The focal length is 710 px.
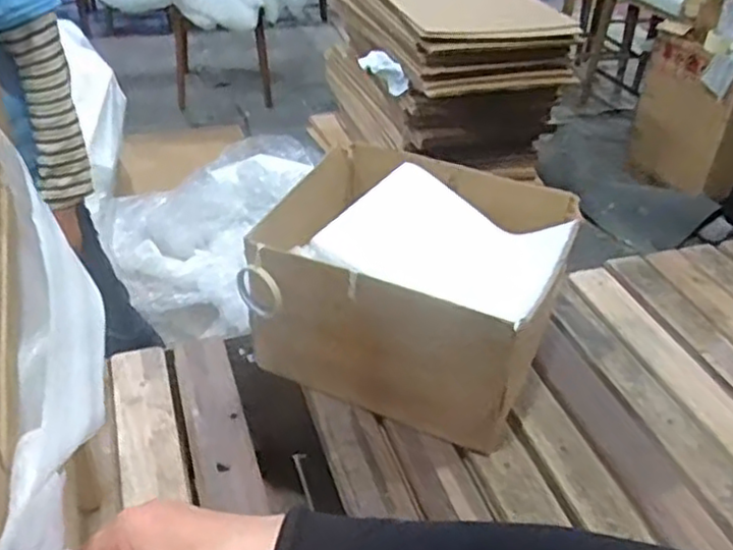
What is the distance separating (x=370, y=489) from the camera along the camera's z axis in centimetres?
106.5

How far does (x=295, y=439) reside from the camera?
1.555 metres

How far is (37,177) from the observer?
1.163 meters

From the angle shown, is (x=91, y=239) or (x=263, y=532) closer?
(x=263, y=532)

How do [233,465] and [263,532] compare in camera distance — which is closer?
[263,532]

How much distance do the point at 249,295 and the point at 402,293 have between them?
0.860 feet

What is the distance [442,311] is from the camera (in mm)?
994

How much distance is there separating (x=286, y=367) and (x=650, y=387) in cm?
63.5

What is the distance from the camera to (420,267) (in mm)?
1303

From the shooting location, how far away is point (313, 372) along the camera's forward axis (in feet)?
3.798

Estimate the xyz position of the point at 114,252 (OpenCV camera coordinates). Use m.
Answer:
(-0.802, -0.073, 2.261)

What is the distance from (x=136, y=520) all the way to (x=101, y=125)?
85.65 inches

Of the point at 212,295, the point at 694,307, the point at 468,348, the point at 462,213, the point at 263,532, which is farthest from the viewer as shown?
the point at 212,295

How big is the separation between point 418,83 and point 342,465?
1.400 meters

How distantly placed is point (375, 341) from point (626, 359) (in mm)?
526

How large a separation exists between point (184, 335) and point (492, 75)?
4.127ft

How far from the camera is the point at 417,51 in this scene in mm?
2109

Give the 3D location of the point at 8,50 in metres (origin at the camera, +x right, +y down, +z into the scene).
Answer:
(-0.553, -0.347, 1.097)

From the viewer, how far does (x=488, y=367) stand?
1019 millimetres

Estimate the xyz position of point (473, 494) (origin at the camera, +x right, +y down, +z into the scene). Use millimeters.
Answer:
(161, 328, 1063)

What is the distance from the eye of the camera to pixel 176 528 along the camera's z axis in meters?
0.395

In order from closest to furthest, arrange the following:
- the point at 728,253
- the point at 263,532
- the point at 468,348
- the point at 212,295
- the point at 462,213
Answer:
the point at 263,532 < the point at 468,348 < the point at 462,213 < the point at 728,253 < the point at 212,295

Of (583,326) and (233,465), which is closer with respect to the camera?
(233,465)
